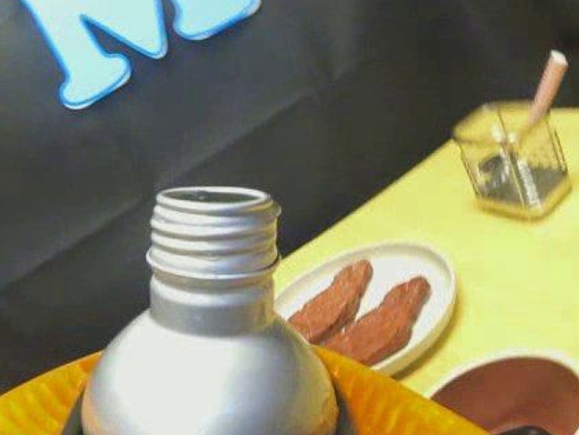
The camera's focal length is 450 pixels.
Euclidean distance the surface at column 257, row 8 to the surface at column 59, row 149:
15.1 inches
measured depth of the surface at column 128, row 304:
24.3 inches
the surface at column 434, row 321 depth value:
13.2 inches
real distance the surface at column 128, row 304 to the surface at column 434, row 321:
17.6 inches
